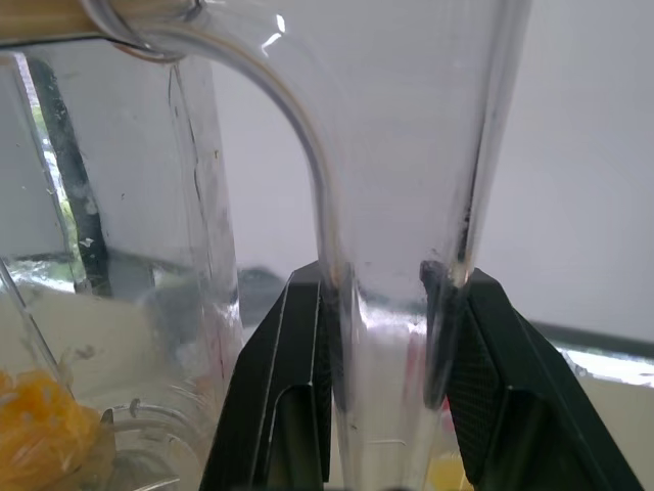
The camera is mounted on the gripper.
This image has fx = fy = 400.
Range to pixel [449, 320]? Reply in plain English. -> 0.074 m.
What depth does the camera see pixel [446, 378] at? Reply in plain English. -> 0.077 m from the camera.
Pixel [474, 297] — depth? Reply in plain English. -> The depth is 0.069 m.
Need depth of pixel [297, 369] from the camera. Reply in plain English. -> Looks like 0.063 m.
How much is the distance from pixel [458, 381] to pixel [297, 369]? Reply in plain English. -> Approximately 0.030 m.
